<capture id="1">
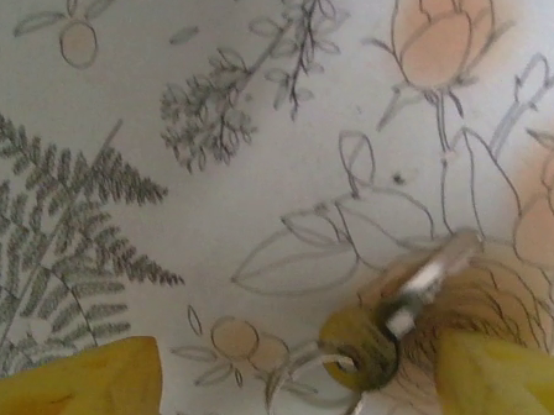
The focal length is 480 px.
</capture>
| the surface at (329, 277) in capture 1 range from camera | 9.4 centimeters. |
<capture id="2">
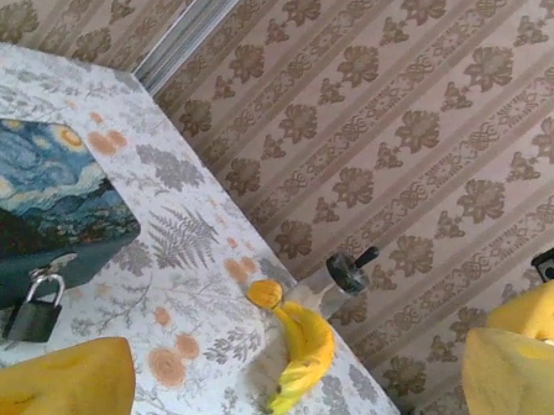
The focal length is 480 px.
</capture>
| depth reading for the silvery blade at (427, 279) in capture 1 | 9.0 centimeters. |
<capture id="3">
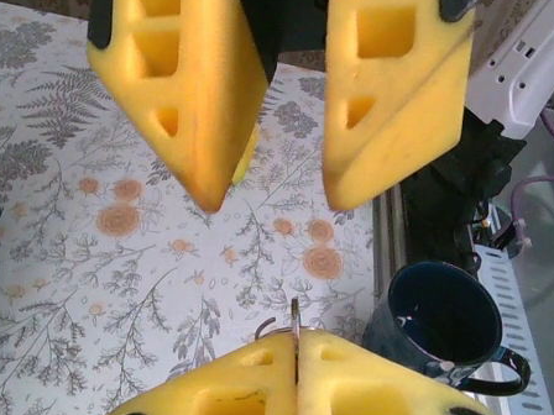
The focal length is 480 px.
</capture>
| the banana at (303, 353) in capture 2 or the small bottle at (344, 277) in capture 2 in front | The banana. |
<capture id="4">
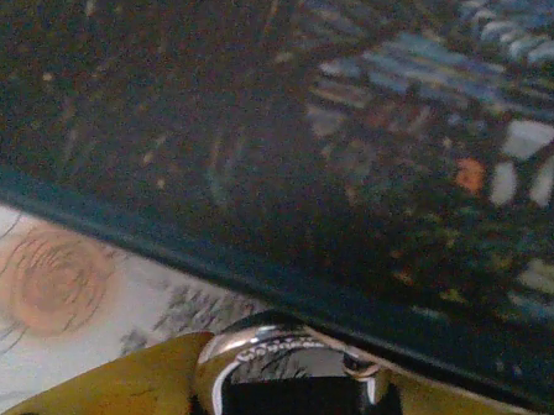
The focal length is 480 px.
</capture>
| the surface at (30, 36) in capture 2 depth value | 64.2 centimeters. |
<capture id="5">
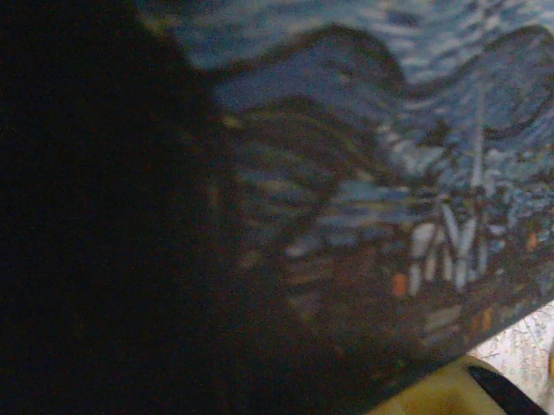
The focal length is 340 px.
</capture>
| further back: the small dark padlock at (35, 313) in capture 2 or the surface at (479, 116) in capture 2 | The surface at (479, 116) in capture 2. |
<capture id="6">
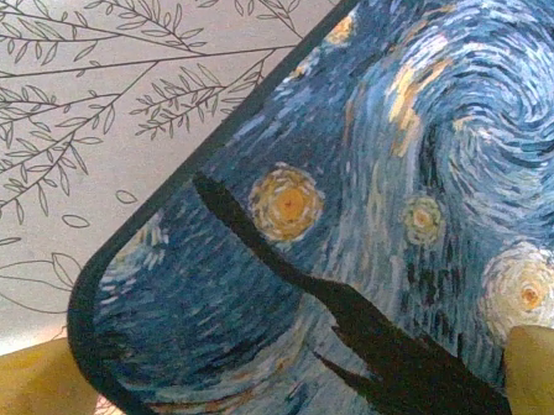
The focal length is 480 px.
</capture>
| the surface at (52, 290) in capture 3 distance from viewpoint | 41.2 centimeters. |
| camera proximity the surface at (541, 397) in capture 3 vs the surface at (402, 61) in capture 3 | The surface at (402, 61) in capture 3. |
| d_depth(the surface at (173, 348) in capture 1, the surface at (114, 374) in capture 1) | 3.2 centimeters. |
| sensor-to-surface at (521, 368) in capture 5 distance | 26.0 centimeters. |
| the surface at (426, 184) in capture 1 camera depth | 8.4 centimeters. |
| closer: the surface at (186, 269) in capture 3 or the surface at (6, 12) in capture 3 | The surface at (186, 269) in capture 3. |
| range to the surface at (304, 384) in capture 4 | 7.2 centimeters. |
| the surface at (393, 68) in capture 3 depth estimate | 8.2 centimeters. |
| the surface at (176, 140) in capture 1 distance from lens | 9.2 centimeters. |
